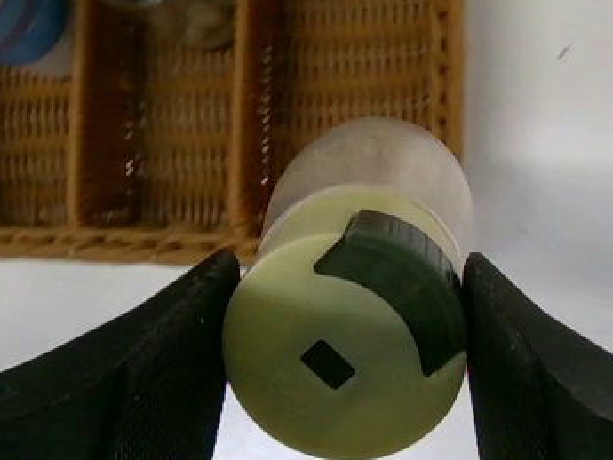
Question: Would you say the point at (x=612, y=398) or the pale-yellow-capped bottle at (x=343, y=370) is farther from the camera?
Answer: It would be the pale-yellow-capped bottle at (x=343, y=370).

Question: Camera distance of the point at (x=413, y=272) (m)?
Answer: The camera is 0.126 m from the point at (x=413, y=272).

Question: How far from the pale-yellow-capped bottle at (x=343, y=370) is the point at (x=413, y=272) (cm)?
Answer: roughly 2.3 cm

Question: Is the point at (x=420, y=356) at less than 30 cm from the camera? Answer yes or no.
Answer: yes

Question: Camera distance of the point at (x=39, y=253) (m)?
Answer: It's 0.363 m away.

